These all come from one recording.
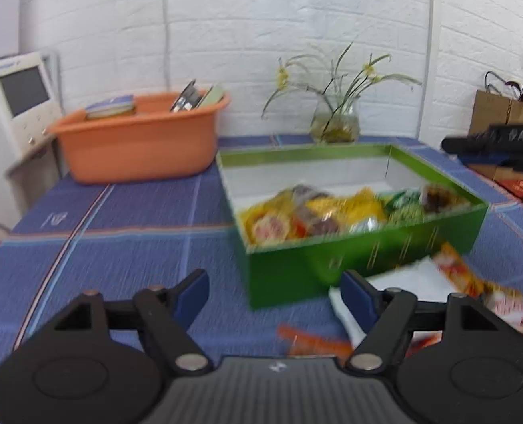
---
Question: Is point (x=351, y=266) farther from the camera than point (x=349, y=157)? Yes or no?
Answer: no

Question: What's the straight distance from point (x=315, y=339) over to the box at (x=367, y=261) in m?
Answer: Roughly 0.080 metres in a straight line.

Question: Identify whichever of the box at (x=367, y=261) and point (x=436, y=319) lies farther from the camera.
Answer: The box at (x=367, y=261).

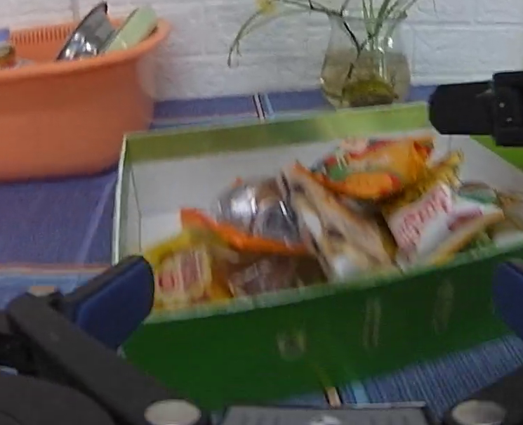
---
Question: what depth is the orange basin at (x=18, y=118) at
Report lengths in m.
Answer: Somewhere near 0.419 metres.

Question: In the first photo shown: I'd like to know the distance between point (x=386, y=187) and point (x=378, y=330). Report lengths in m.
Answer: Roughly 0.412 metres in a straight line.

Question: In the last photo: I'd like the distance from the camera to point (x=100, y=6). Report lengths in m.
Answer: 0.455 metres, roughly.

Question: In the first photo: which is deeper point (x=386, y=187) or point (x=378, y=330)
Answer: My answer is point (x=386, y=187).

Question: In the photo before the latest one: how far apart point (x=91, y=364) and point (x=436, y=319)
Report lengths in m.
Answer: 0.103 metres

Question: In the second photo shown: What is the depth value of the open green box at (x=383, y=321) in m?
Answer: About 0.228 metres.

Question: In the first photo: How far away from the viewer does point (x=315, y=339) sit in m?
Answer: That's 0.214 metres.

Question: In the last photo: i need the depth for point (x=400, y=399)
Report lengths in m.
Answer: About 0.237 metres.

